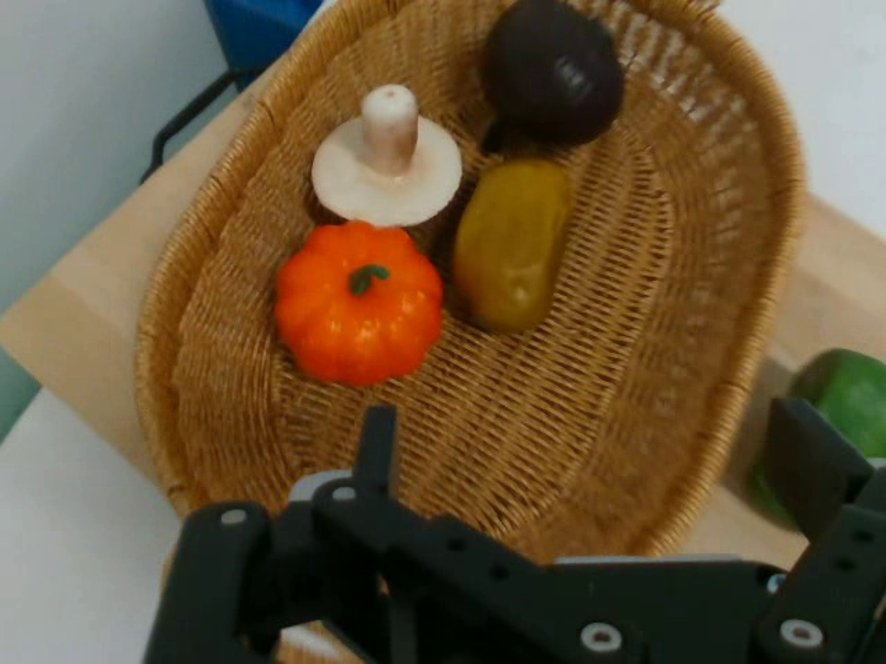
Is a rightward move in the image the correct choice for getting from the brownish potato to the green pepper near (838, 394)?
yes
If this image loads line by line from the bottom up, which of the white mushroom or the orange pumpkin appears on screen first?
the orange pumpkin
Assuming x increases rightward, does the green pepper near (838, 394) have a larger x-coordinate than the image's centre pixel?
yes
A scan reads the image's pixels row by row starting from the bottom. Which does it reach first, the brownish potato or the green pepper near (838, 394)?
the green pepper
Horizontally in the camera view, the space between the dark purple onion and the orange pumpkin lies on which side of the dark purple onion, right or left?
left
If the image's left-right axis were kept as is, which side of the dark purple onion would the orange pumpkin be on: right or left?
left
